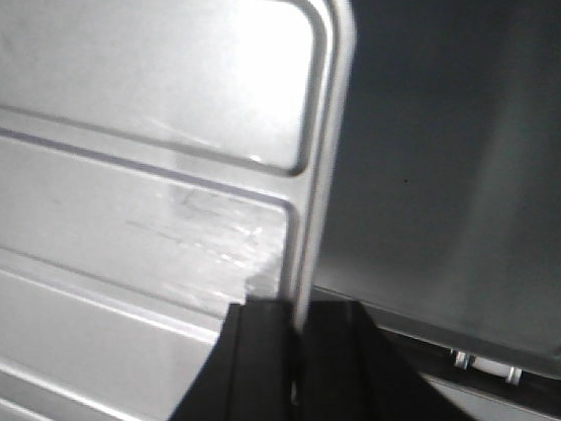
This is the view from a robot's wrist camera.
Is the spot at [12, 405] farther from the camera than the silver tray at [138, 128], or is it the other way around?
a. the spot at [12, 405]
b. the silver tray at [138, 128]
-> a
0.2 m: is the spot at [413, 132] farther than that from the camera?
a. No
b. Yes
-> b
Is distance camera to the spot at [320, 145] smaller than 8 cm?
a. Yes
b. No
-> b
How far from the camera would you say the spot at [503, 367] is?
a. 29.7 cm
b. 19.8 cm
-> a
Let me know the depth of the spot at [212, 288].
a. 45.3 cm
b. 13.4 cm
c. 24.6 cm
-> b
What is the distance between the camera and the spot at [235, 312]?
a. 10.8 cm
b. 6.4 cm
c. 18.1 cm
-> a
